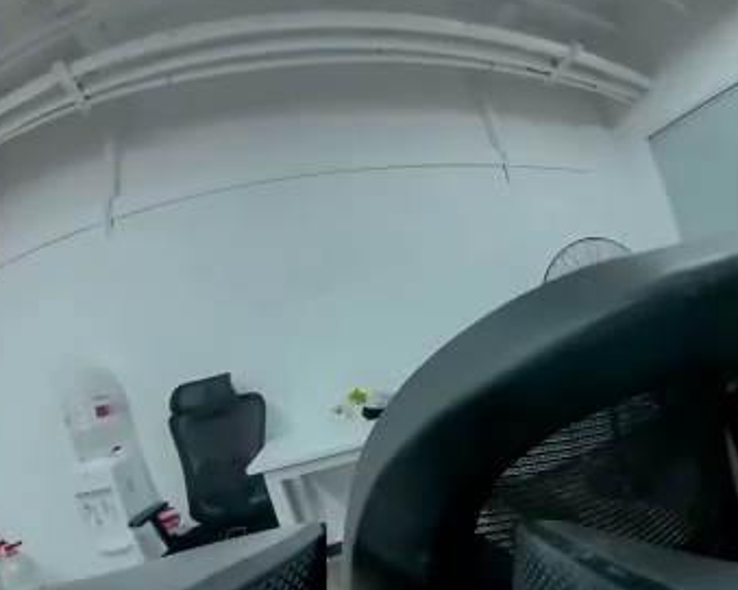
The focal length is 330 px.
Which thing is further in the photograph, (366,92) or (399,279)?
(366,92)

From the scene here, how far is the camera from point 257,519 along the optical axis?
4.846 ft

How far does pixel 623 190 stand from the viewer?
2.834 meters

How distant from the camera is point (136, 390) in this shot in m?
1.809

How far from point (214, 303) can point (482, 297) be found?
5.715 ft

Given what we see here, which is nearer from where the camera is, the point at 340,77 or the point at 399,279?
the point at 399,279

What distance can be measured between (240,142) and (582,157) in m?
3.001

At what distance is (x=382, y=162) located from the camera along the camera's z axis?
7.959 feet

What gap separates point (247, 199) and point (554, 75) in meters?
2.647

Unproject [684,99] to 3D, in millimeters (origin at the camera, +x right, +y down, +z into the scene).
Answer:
(2780, -2039, 2140)

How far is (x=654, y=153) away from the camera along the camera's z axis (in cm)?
257.8

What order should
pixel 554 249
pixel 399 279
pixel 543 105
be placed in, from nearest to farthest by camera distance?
pixel 399 279, pixel 554 249, pixel 543 105

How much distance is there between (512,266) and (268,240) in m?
1.706

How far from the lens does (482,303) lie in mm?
2219

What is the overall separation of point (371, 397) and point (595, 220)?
254.9cm

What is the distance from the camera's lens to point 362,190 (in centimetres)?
233.4

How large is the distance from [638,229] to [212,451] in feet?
13.323

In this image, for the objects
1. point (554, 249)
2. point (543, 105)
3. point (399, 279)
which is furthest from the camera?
point (543, 105)

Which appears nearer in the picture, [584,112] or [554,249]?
[554,249]

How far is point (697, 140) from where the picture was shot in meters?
2.094

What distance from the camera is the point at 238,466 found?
5.373 feet

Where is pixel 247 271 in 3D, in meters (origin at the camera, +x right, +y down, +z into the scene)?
(-0.754, -0.160, 2.069)

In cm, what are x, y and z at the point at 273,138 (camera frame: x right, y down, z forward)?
(-69.9, -113.7, 237.2)
